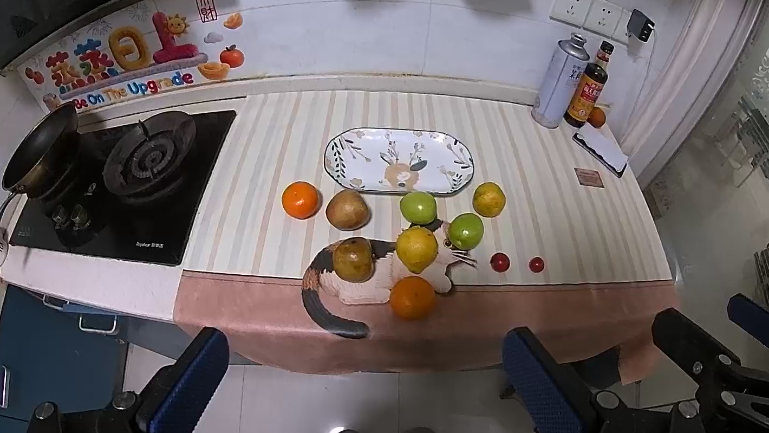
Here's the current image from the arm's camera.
1. In the horizontal range covered by the orange at 412,297 and the phone, is the phone at the right or left end?
right
2. Looking at a transparency of this image from its reverse side, is the sauce bottle at 586,94 to the left or right?
left
